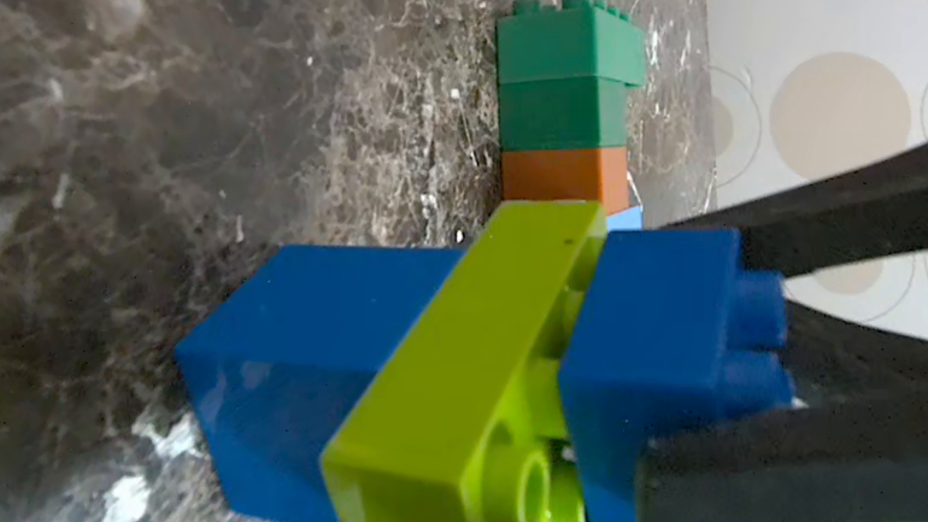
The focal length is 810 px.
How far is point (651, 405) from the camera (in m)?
0.097
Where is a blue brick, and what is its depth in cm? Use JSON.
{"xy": [680, 327], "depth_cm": 10.2}
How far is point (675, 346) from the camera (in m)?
0.100
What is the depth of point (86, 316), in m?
0.113
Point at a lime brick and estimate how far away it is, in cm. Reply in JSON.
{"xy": [447, 473], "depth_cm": 8.9}
